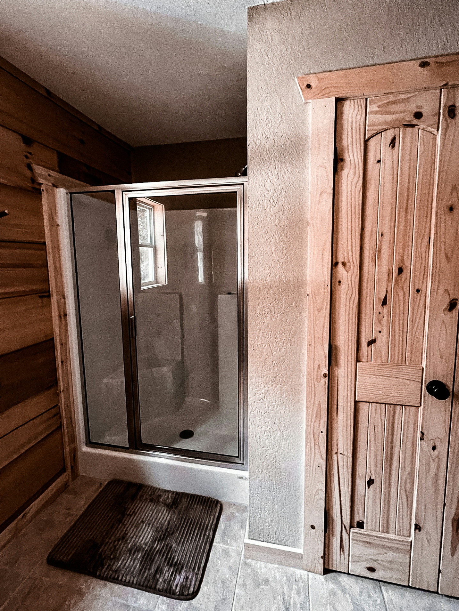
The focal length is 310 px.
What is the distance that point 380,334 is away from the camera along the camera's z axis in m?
1.21

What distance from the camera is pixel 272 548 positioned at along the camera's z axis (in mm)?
1434

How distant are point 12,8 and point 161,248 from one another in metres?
1.17

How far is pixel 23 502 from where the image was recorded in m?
1.66

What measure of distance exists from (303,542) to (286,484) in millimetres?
273

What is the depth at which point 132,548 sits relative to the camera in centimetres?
153

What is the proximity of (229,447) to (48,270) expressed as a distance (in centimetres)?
150

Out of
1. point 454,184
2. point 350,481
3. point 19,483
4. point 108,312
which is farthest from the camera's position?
point 108,312

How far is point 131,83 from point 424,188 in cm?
158

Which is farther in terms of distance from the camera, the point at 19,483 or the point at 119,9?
the point at 19,483

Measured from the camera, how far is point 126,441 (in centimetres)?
205

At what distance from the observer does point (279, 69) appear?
3.88 ft

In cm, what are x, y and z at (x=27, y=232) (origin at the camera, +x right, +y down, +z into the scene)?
(-108, -39, 166)

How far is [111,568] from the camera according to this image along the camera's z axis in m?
1.43

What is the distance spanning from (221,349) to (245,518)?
3.11 feet

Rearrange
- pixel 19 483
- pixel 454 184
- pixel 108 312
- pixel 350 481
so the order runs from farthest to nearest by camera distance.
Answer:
1. pixel 108 312
2. pixel 19 483
3. pixel 350 481
4. pixel 454 184

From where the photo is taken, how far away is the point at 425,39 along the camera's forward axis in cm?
106

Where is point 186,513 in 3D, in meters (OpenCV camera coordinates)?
(-0.24, 1.16, 1.73)

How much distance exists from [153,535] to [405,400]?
1401 mm

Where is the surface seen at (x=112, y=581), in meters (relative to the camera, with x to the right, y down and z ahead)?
(-0.52, 1.22, 1.37)

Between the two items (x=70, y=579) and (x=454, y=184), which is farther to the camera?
(x=70, y=579)

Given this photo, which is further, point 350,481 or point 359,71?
point 350,481

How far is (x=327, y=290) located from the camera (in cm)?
121
